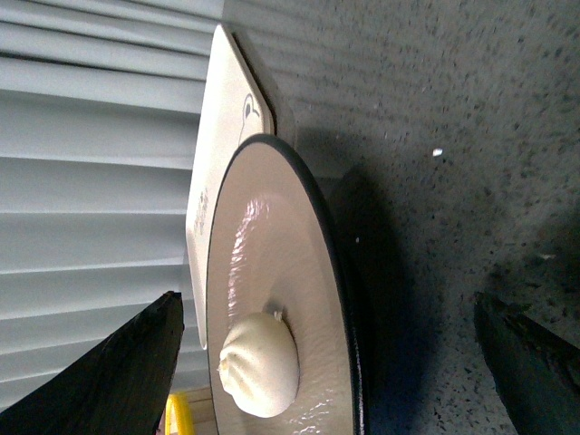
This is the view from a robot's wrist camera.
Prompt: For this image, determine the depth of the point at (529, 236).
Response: 10.9 cm.

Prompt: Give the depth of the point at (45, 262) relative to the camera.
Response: 70.3 cm.

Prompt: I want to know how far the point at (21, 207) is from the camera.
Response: 60.3 cm.

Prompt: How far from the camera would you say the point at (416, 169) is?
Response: 15.3 cm.

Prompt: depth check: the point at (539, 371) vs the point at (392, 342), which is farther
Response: The point at (392, 342).

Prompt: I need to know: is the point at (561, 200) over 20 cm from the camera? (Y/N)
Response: N.

